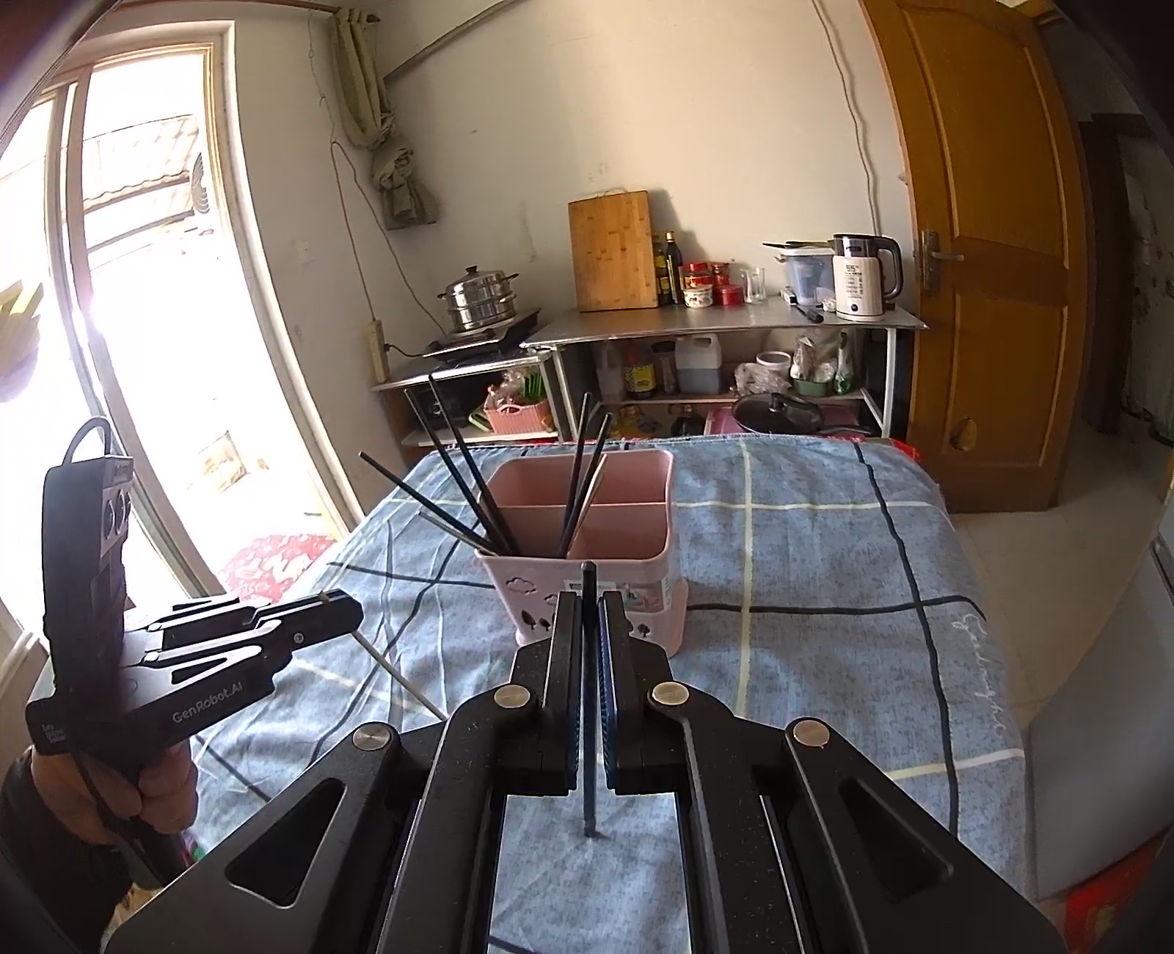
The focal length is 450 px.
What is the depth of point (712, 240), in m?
1.380
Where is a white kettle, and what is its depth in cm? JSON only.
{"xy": [862, 293], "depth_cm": 94.2}
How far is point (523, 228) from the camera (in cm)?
154.5
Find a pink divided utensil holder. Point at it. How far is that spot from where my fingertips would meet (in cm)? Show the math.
Where the fingertips would meet: pixel (587, 617), depth: about 12.9 cm
Pink divided utensil holder: pixel (625, 534), depth: about 34.0 cm
Ahead = object depth - fingertip depth = 34.0 - 12.9 = 21.1 cm
Right of the fingertips: about 3.0 cm
Down from the fingertips: about -0.5 cm
Straight-line distance = sqrt(ahead^2 + right^2 + down^2) = sqrt(21.1^2 + 3.0^2 + (-0.5)^2) = 21.3 cm
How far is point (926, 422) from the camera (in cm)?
114.7
